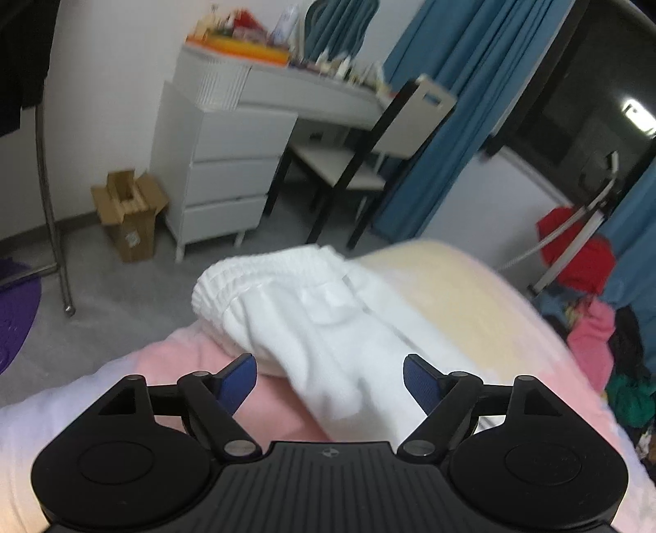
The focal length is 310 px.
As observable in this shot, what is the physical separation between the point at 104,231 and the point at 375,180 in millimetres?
1368

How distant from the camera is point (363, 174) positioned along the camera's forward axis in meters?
1.480

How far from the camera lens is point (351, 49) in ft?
4.210

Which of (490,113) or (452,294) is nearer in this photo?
(452,294)

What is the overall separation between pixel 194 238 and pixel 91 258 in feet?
1.617

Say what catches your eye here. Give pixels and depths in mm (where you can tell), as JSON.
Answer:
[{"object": "white trousers", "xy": [311, 323]}, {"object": "pastel bedspread", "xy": [472, 294], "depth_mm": 546}]

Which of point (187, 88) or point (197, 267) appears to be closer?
point (187, 88)

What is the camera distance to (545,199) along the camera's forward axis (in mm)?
1362

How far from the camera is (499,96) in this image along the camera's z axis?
1246mm

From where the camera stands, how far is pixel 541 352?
50.4 cm

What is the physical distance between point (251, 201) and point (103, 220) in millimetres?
622

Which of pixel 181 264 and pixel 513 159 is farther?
pixel 513 159

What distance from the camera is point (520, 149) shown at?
143.9 cm

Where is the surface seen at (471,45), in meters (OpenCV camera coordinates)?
(0.826, -1.412, 1.227)

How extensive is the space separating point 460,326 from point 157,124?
1.320 meters

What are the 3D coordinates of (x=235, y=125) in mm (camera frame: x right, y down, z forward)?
(-314, -535, 880)

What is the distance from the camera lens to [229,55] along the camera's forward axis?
72.5 cm

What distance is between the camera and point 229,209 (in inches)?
45.69
